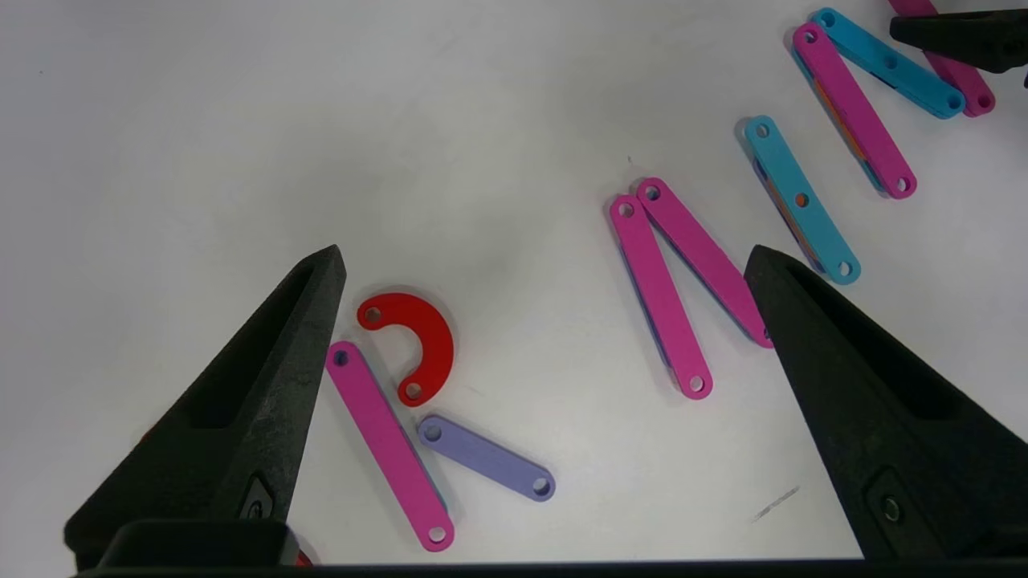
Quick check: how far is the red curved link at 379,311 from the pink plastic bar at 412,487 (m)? 0.102
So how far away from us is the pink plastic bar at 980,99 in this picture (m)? 0.346
